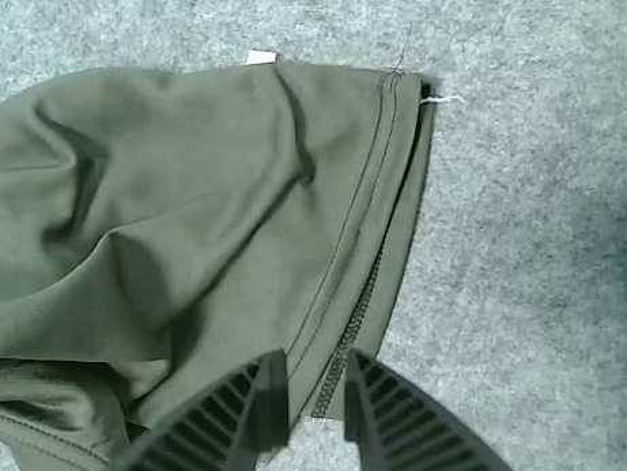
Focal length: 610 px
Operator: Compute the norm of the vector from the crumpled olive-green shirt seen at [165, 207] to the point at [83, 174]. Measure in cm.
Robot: 3.8 cm
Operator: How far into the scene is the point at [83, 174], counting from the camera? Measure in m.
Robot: 0.276 m
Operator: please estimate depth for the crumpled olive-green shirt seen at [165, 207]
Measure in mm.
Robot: 280 mm
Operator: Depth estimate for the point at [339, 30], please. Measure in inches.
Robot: 11.4 in
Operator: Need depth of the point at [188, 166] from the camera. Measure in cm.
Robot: 28.3 cm
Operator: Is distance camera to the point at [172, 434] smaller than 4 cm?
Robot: no
